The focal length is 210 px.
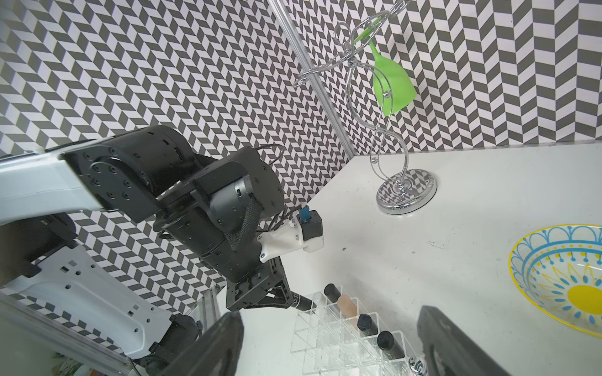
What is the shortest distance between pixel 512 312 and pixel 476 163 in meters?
0.316

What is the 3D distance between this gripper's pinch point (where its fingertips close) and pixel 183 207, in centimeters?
18.1

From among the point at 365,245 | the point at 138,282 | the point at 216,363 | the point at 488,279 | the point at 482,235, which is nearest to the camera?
the point at 216,363

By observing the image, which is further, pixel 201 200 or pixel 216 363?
pixel 201 200

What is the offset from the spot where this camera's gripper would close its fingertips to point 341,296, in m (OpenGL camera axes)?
(0.031, -0.085, -0.216)

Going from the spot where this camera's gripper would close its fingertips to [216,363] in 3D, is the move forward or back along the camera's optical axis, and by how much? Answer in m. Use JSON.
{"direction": "back", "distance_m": 0.022}

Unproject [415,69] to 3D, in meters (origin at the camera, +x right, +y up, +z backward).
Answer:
(0.238, 0.292, -0.514)

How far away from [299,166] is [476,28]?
59.3 cm

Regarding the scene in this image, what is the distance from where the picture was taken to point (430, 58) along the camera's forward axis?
0.475m

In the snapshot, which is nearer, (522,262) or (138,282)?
(522,262)

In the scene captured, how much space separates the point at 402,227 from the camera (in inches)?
17.49

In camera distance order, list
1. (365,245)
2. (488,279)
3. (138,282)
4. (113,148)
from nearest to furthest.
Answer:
(113,148) < (488,279) < (365,245) < (138,282)

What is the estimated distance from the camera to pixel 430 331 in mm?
79

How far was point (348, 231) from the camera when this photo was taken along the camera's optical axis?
525mm

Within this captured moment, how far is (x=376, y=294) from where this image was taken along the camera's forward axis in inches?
14.29

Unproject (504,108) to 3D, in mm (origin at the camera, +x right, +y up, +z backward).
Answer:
(382, 172, -431)

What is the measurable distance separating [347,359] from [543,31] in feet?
1.865

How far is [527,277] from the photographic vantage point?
0.811 ft

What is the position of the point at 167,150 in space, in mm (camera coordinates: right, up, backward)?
(-149, 44, -209)

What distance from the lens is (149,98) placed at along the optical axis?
548mm

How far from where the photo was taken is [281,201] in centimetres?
23.6

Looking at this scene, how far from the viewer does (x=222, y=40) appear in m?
0.620

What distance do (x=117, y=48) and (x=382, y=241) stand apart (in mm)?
749

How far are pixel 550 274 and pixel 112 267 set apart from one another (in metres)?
0.886

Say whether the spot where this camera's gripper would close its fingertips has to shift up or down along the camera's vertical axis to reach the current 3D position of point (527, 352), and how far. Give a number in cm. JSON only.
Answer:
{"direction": "down", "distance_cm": 10.5}

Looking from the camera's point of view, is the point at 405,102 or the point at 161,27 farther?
the point at 161,27

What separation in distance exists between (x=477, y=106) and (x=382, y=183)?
26.4 centimetres
